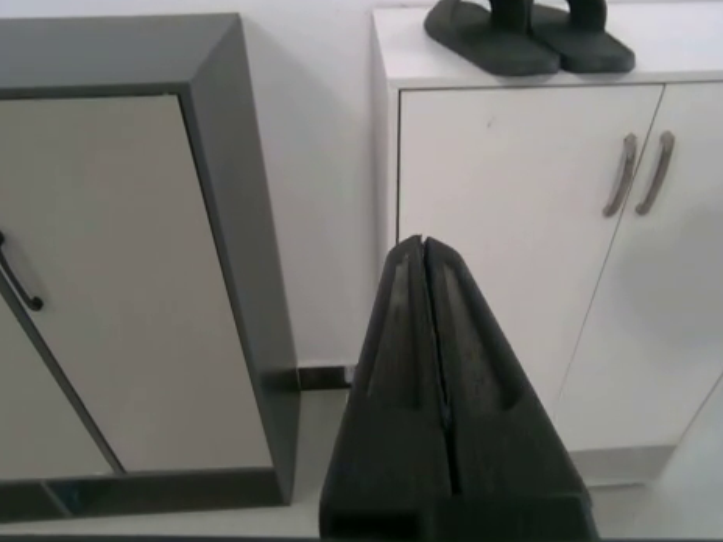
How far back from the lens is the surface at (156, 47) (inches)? roughly 17.6 in
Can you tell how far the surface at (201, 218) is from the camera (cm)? roughly 44.4 cm
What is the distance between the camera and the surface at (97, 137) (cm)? roughly 40.0 cm
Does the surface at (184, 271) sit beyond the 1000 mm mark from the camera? no
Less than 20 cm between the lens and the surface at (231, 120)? no
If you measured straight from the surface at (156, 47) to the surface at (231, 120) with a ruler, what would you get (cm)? roughly 8.9 cm
